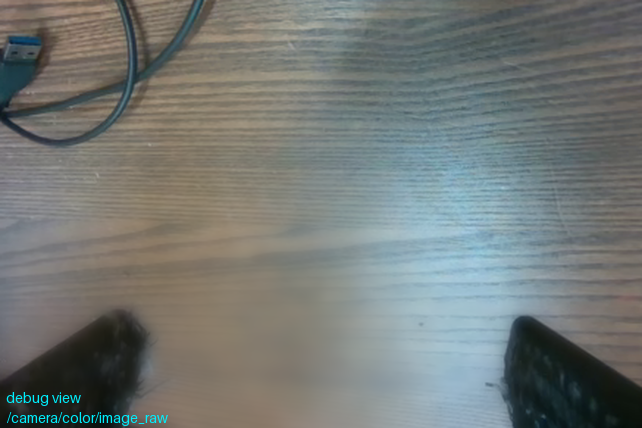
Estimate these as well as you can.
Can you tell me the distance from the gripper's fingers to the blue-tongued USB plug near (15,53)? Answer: roughly 20.1 centimetres
